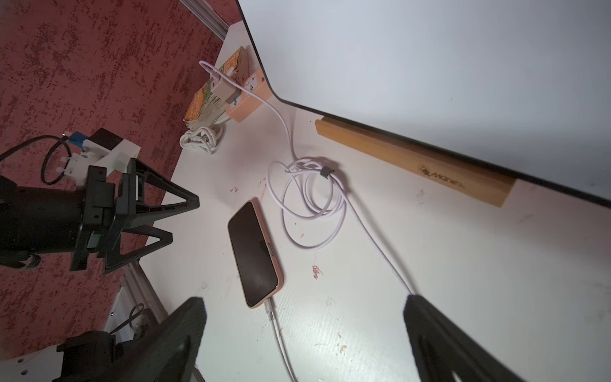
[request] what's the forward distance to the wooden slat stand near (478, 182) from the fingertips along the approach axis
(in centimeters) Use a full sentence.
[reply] In the gripper's forward direction, the gap from the tips to the wooden slat stand near (478, 182) measures 8.1 centimeters.
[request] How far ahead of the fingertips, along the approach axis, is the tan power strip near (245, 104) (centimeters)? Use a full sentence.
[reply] Along the tool axis, the tan power strip near (245, 104) sits beyond the tool tip by 41.0 centimeters.
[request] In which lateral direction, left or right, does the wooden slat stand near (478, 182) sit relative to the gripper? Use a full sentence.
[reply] The wooden slat stand near (478, 182) is positioned to the gripper's right.
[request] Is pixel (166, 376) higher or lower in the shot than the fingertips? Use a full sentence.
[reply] Pixel (166, 376) is lower in the shot.
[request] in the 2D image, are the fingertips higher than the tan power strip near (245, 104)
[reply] No.
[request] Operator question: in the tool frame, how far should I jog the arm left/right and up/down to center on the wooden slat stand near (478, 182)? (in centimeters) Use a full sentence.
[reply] The in-plane displacement from the gripper axis to the wooden slat stand near (478, 182) amounts to 12.9 centimeters to the right and 2.1 centimeters up.
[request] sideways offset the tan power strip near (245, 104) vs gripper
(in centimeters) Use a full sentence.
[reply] The TCP must translate sideways to align with the tan power strip near (245, 104), by 12.2 centimeters to the left.
